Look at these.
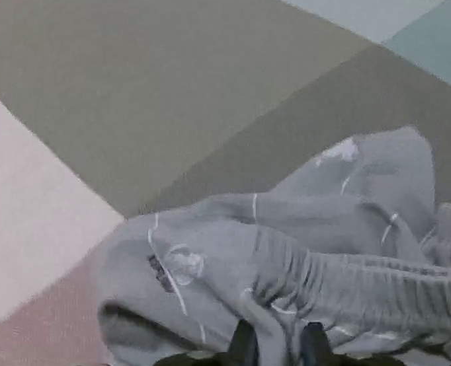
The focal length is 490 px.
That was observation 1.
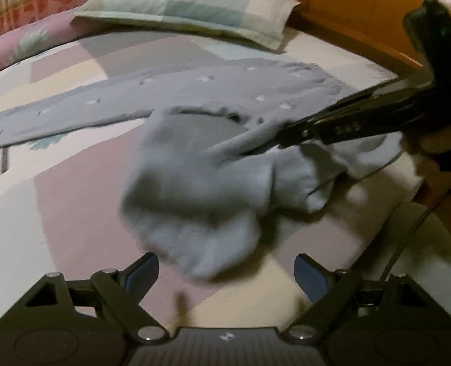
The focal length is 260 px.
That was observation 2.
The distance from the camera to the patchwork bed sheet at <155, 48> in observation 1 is 355mm.
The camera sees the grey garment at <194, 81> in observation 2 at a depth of 411mm.
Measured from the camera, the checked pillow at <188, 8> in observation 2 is 576mm away.
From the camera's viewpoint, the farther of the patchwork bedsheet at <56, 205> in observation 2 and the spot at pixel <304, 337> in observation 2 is the patchwork bedsheet at <56, 205> in observation 2.
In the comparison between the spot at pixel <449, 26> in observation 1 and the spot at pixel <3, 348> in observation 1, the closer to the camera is the spot at pixel <3, 348> in observation 1.
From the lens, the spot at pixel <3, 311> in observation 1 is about 213mm away.
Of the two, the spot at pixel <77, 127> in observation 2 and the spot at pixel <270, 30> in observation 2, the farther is the spot at pixel <270, 30> in observation 2.
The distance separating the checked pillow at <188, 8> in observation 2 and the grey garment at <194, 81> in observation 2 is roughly 347mm.
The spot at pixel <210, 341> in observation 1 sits 146mm from the camera.
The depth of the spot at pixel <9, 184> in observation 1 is 267mm.
